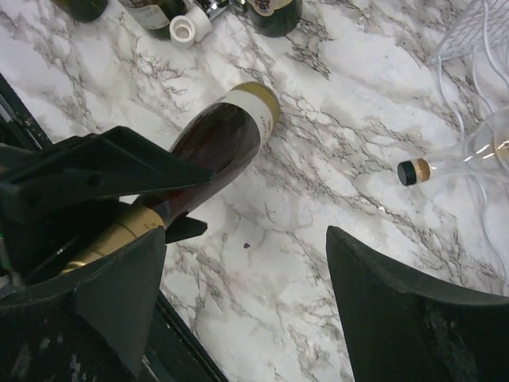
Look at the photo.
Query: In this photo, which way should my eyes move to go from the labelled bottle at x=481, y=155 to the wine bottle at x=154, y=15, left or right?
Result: Left
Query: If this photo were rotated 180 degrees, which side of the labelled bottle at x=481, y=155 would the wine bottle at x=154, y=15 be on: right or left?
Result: Right
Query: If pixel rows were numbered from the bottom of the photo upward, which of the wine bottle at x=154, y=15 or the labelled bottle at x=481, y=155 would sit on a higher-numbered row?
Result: The wine bottle
